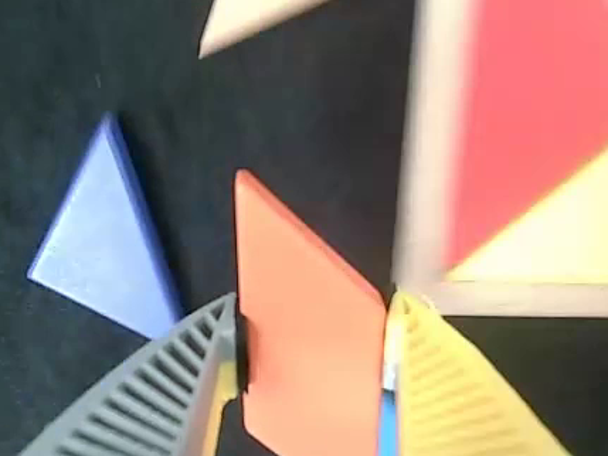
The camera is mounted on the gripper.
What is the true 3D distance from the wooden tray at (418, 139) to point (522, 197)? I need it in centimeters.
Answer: 3
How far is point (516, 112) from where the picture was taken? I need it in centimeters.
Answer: 16
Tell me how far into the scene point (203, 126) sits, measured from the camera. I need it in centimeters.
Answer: 16
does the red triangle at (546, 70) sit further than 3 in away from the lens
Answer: Yes
